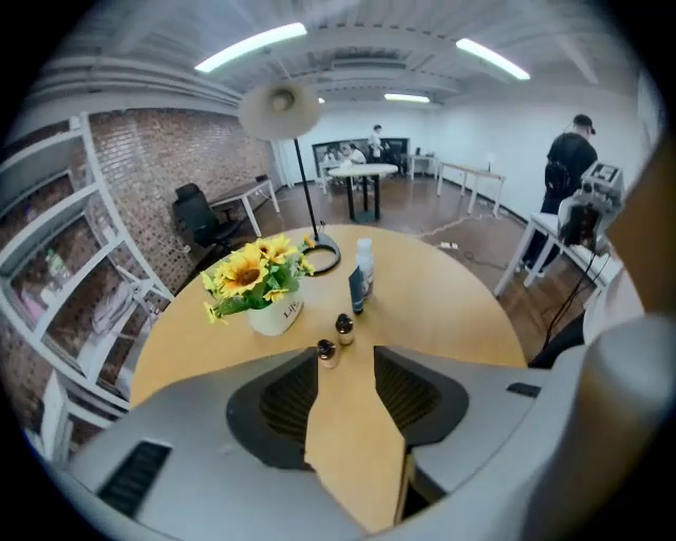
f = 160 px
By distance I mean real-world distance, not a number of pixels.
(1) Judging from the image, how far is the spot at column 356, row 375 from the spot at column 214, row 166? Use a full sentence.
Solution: The spot at column 356, row 375 and the spot at column 214, row 166 sit about 3.57 m from each other.
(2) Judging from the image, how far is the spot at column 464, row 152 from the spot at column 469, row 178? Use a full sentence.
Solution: The spot at column 464, row 152 and the spot at column 469, row 178 sit about 0.74 m from each other.
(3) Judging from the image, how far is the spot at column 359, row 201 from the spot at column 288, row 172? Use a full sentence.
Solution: The spot at column 359, row 201 and the spot at column 288, row 172 sit about 3.43 m from each other.
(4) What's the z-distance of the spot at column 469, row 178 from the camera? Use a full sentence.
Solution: Judging by eye, the spot at column 469, row 178 is 3.21 m from the camera.
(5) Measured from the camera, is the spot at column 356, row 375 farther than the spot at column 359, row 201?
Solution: Nope.
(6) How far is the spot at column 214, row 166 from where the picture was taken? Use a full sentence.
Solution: The spot at column 214, row 166 appears at a camera distance of 2.14 m.
